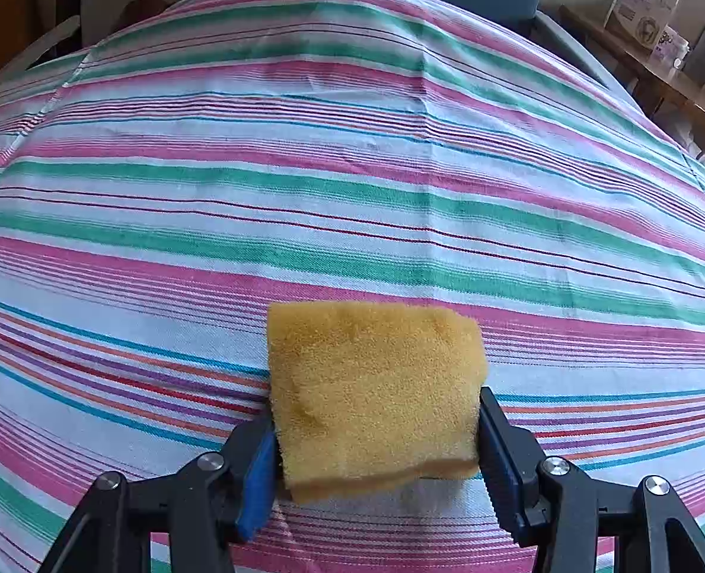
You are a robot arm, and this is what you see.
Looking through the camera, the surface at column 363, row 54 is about 9 inches away.
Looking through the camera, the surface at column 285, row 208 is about 7 inches away.
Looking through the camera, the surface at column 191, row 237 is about 6 inches away.
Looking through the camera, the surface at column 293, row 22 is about 9 inches away.
